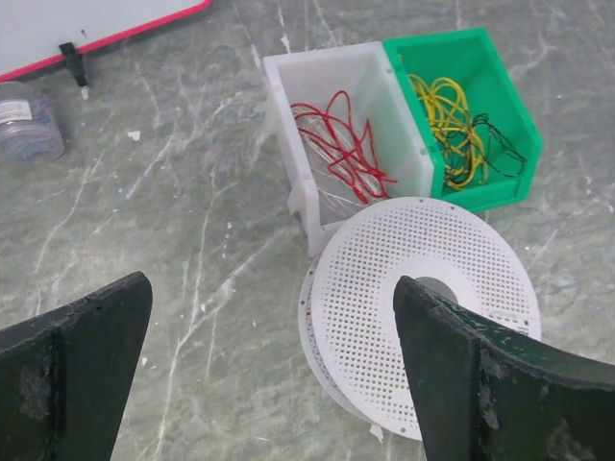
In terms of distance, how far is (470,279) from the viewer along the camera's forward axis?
36.1cm

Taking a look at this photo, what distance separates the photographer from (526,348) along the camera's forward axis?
0.279 feet

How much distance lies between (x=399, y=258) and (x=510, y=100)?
0.684 feet

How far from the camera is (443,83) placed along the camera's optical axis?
0.47 m

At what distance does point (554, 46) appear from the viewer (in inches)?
22.26

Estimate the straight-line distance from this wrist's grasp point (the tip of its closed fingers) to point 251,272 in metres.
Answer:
0.25

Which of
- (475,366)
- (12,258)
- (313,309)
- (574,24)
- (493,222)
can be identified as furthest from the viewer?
(574,24)

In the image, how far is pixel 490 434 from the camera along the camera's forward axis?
0.08m

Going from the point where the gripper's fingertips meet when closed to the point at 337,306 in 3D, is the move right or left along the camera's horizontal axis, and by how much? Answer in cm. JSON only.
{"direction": "right", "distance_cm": 3.7}

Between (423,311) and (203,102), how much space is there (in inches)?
15.30

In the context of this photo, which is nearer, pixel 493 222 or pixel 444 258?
pixel 444 258

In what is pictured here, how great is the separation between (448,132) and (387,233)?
176mm

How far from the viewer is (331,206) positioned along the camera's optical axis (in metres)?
0.41

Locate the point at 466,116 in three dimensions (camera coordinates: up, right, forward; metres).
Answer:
(0.127, 0.176, 0.469)

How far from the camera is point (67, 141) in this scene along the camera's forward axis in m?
0.40

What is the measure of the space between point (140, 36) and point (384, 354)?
1.370ft

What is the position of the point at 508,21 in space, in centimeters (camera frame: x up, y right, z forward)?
(27.9, 26.9, 56.4)

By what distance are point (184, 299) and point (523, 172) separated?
35.2 cm

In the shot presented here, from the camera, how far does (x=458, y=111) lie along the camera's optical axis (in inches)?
18.69

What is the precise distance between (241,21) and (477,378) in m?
0.50

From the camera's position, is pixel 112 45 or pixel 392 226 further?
pixel 112 45

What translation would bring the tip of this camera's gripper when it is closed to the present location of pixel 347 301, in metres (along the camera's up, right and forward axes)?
(-0.038, 0.045, 0.185)

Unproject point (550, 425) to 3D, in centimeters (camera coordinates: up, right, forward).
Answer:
(-2.9, 3.6, 6.2)

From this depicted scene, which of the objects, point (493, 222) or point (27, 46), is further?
point (493, 222)

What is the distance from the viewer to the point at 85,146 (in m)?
0.40

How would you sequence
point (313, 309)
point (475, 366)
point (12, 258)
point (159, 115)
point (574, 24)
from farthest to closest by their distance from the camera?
point (574, 24) → point (159, 115) → point (12, 258) → point (313, 309) → point (475, 366)

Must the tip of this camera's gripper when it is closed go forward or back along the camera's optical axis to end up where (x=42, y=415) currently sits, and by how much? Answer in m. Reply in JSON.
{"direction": "back", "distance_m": 0.068}
